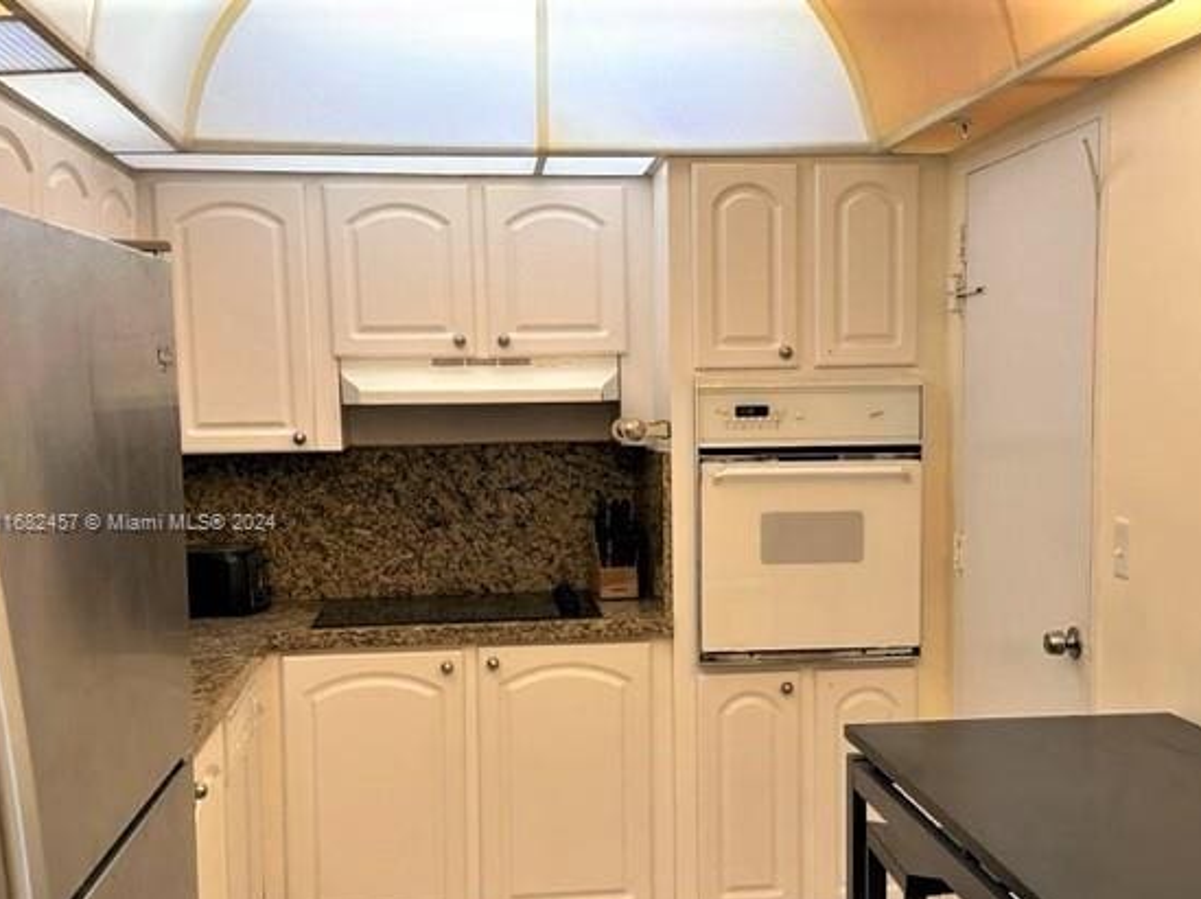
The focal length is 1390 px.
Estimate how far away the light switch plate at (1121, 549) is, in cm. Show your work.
Edges: (1120, 517), (1120, 579)
True size ≈ 12.0 cm
Apparent size = 579 - 517 = 62 px
Distance from the camera = focal length × true size / apparent size = 1390 × 12.0 / 62 = 269.0 cm
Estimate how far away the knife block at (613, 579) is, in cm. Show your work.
Edges: (593, 581), (639, 581)
True size ≈ 13.2 cm
Apparent size = 639 - 593 = 46 px
Distance from the camera = focal length × true size / apparent size = 1390 × 13.2 / 46 = 398.9 cm
